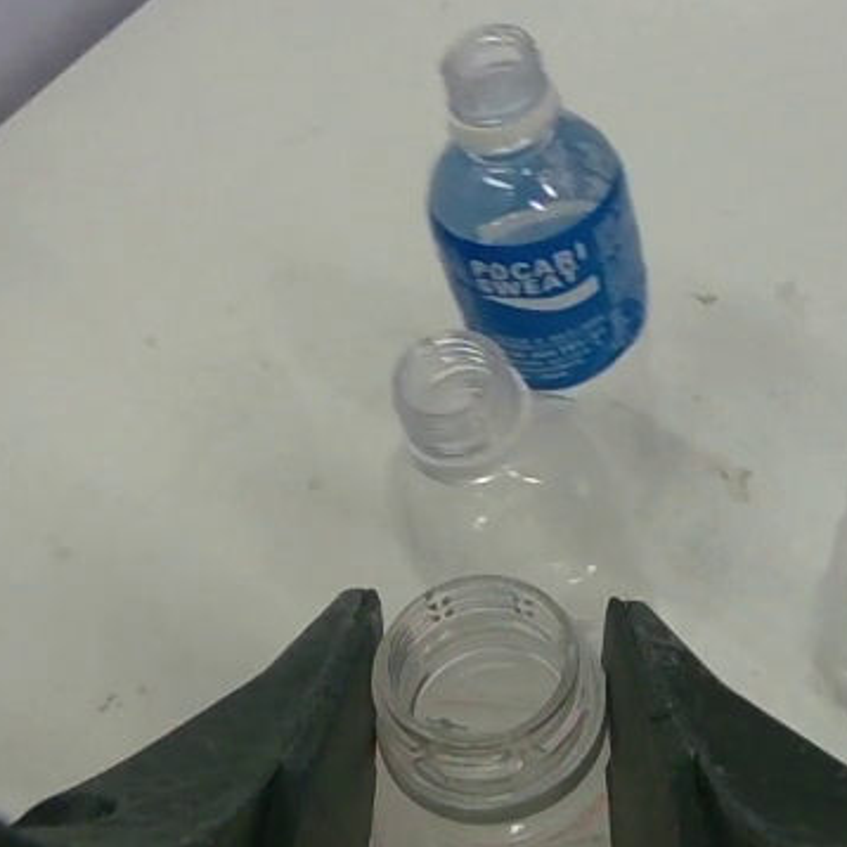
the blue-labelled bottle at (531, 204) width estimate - 5.9 cm.
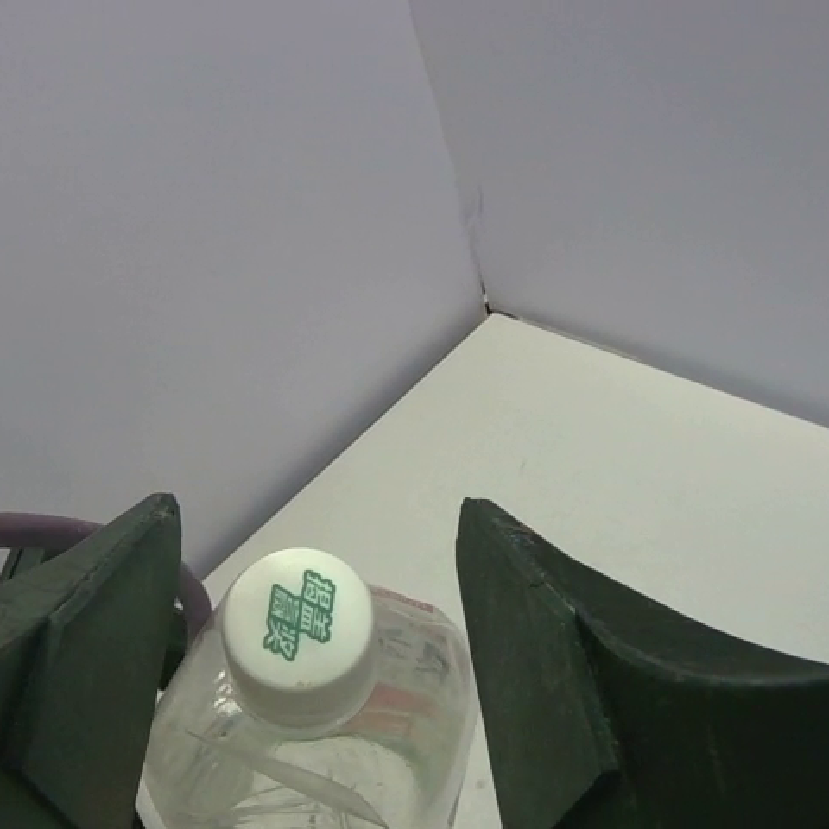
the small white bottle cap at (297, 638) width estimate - 2.9 cm.
